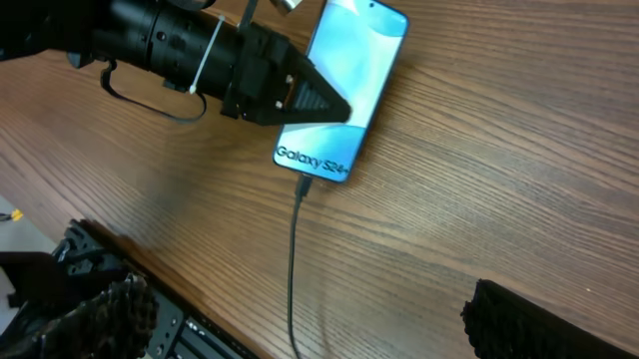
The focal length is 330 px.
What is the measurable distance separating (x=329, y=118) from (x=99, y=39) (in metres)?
0.17

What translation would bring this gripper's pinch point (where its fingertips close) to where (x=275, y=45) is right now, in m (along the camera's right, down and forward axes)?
(-0.030, -0.130, 0.137)

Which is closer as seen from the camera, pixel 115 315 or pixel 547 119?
pixel 115 315

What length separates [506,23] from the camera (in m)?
0.32

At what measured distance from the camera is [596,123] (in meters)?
0.29

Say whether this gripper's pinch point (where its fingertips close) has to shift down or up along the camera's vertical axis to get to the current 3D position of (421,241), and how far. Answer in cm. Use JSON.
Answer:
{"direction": "down", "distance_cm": 2.9}

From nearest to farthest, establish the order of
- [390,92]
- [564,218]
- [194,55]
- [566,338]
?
[566,338]
[194,55]
[564,218]
[390,92]

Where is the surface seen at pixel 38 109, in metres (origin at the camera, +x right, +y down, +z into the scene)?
(-0.494, -0.122, 0.570)

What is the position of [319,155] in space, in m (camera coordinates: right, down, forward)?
(0.003, -0.021, 0.294)

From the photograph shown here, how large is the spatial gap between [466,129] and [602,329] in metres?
0.20

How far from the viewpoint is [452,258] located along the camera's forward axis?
31.1cm

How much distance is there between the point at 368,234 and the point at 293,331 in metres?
0.14

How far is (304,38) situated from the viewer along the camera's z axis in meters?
0.40

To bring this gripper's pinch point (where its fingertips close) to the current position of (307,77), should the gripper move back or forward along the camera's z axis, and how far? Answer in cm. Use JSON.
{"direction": "forward", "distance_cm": 15.5}

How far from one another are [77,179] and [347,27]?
0.49 metres

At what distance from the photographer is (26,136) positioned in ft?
1.88

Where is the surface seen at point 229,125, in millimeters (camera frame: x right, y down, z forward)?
(-114, -69, 423)

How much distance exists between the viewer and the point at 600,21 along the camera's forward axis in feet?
0.97

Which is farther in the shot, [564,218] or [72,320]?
[564,218]

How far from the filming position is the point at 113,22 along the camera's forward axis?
0.21 m

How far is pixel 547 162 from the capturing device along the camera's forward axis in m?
0.29

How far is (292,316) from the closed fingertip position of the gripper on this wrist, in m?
0.29

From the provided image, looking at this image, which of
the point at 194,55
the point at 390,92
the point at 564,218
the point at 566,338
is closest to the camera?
the point at 566,338

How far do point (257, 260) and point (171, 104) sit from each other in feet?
0.85

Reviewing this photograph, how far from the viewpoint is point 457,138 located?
0.33 m

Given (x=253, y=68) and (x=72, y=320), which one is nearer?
(x=72, y=320)

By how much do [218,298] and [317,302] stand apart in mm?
129
